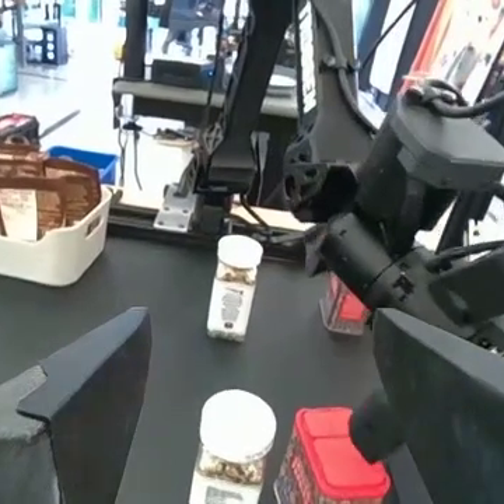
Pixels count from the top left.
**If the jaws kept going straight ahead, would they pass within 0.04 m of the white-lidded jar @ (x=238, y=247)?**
Nope

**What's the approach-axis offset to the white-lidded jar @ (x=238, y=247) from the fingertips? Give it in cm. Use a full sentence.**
For the fingertips to be even with the white-lidded jar @ (x=238, y=247), the arm must advance 34.7 cm.

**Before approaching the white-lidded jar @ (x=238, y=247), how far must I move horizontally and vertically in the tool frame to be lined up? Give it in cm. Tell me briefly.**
Shift 0.9 cm to the right and 9.5 cm down.

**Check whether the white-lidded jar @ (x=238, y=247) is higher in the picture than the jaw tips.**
Yep.

